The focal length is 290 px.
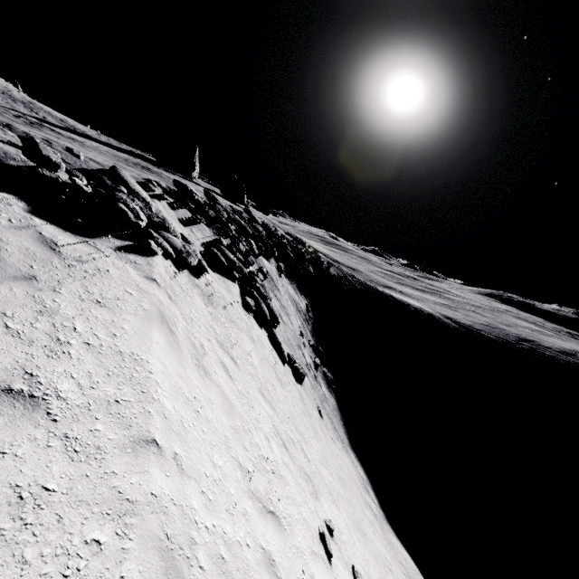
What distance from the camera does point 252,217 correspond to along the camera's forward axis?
26.8 m

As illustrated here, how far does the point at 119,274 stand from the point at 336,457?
14.3 m

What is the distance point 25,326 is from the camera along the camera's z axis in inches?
144

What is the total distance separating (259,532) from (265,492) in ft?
3.53

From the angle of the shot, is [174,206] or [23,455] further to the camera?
[174,206]

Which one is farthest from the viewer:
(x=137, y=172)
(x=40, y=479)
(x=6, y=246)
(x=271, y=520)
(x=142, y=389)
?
(x=137, y=172)

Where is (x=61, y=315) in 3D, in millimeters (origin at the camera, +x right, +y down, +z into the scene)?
(-3282, 372, 4176)

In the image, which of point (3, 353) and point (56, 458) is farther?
point (3, 353)

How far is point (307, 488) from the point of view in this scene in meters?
8.64

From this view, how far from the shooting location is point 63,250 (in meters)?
5.39

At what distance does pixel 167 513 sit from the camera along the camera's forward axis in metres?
3.17

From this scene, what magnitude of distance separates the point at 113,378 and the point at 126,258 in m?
3.83

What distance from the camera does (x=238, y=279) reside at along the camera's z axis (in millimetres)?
15789

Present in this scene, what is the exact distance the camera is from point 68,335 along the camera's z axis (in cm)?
399

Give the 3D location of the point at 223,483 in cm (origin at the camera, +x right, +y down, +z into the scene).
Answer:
(-105, 309, 462)

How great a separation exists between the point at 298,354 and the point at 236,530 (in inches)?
573

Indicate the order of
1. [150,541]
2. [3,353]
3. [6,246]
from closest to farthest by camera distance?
1. [150,541]
2. [3,353]
3. [6,246]

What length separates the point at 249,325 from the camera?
41.1ft

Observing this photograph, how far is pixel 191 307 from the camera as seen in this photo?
8.16 metres

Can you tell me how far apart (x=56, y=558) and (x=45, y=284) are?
360 centimetres

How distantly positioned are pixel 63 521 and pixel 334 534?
887 cm

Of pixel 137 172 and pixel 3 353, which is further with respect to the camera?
pixel 137 172

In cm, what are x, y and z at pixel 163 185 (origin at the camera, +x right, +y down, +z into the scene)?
(-774, -641, 1777)
